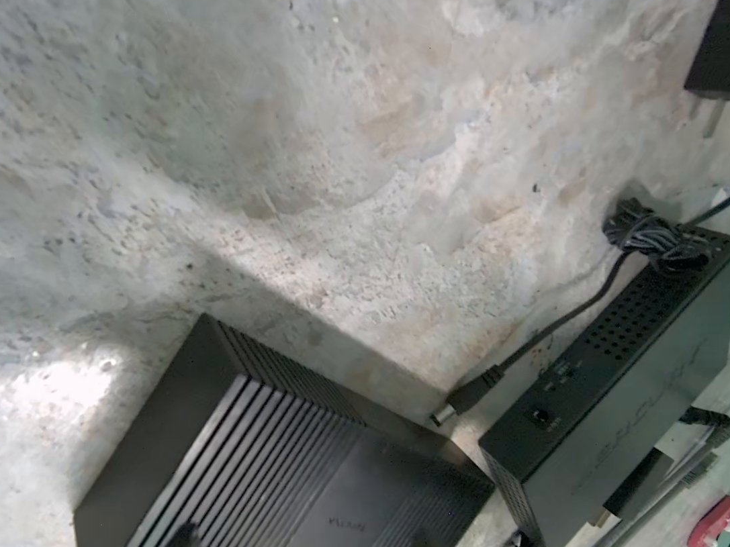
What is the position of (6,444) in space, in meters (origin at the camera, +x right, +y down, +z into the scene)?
(-0.088, 0.039, 0.099)

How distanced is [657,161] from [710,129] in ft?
0.134

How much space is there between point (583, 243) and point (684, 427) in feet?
0.928

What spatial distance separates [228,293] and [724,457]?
23.84 inches

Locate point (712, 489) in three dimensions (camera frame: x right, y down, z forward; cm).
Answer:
(38.3, 22.7, 55.6)

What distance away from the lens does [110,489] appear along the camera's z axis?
110 mm

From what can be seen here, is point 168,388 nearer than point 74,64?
No

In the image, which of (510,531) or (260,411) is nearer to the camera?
(260,411)

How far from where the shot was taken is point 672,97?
0.693 ft

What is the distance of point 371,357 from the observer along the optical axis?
16.2 cm

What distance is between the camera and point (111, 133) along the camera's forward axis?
0.299 feet

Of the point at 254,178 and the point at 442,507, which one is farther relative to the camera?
the point at 442,507

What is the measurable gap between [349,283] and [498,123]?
7.0 centimetres

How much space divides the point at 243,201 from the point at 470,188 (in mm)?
82

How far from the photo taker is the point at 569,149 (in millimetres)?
184

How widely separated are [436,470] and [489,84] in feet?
0.400

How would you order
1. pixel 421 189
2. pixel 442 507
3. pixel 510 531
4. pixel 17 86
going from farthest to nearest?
pixel 510 531, pixel 442 507, pixel 421 189, pixel 17 86

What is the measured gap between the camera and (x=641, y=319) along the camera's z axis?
23.8 centimetres

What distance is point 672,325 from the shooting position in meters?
0.234

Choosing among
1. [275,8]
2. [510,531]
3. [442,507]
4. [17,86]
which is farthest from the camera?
[510,531]

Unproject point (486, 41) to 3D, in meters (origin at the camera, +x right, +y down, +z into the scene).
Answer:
(0.035, -0.064, 0.143)

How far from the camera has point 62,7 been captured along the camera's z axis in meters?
0.080

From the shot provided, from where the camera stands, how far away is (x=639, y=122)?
205 millimetres
